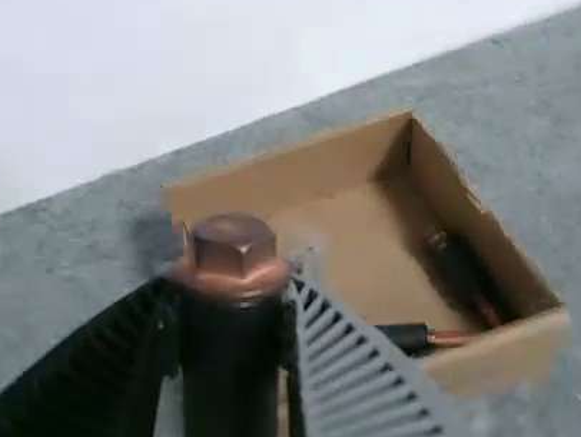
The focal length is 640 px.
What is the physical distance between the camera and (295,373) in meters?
0.103

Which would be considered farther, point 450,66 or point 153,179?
point 450,66

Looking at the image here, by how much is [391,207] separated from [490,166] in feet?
0.238

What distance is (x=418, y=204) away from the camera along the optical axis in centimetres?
41.1

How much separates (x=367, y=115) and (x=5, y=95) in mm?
251

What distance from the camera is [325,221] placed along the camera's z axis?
1.346ft

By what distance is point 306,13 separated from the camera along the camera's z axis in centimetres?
42.8

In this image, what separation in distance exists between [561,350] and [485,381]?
0.052m

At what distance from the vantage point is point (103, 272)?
1.334 ft

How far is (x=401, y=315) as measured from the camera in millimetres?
362

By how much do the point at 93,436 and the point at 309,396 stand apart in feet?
0.100

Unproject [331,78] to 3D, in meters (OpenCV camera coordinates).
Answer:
(0.030, -0.103, 0.474)

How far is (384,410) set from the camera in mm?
92

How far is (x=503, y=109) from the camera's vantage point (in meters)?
0.465

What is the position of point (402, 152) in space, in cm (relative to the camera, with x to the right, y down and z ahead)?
(6.9, -4.1, 40.9)

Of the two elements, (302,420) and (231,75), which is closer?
(302,420)

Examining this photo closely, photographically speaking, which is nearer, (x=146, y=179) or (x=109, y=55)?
(x=109, y=55)

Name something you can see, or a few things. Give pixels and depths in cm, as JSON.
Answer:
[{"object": "cardboard box", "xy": [314, 168], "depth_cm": 39.4}, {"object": "black sleeve", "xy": [232, 390], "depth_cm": 12.2}, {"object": "bolt", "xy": [232, 252], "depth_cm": 11.7}]
